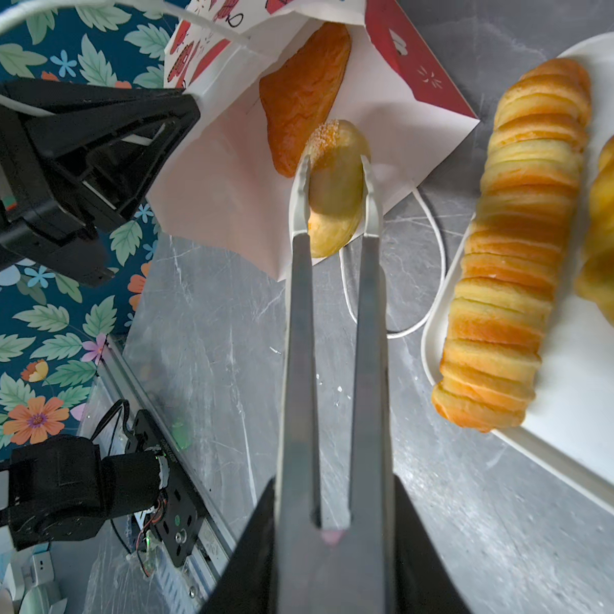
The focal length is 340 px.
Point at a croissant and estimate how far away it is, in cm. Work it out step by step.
Position in the image: (534, 162)
Endpoints: (475, 427), (556, 59)
Apparent size = √((556 - 475)² + (427 - 59)²) = 377 px
Physical size ≈ 19.7 cm
Depth = focal length · physical size / apparent size = 340 · 19.7 / 377 = 17.8 cm
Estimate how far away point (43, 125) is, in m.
0.156
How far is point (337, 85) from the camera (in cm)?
33.6
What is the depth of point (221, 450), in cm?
37.7
